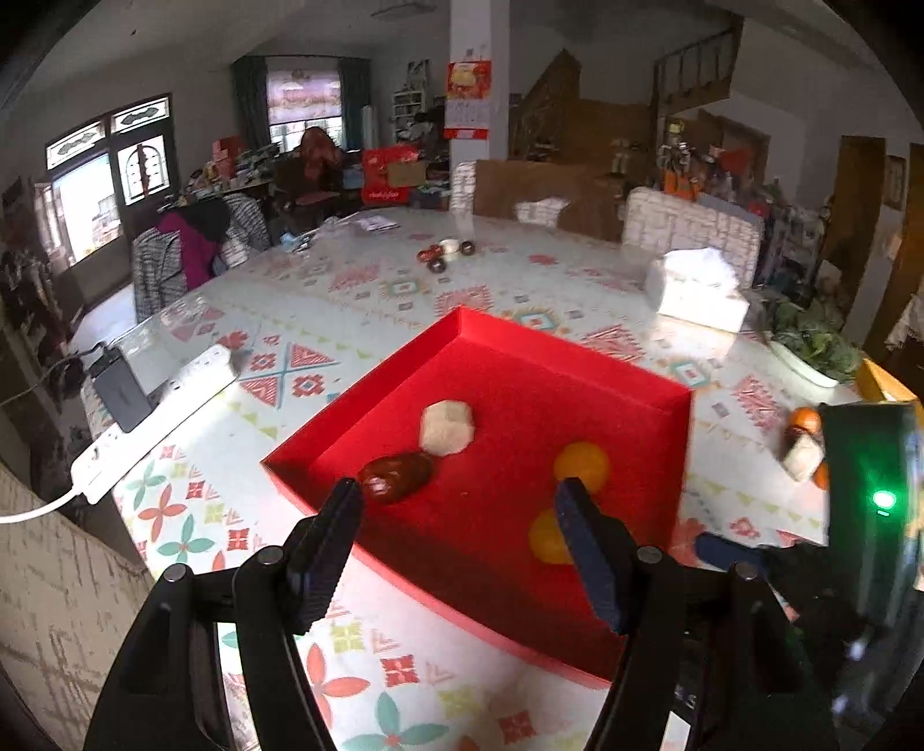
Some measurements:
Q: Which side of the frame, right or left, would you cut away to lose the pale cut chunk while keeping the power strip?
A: right
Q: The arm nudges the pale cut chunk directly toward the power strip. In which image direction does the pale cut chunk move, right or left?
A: left
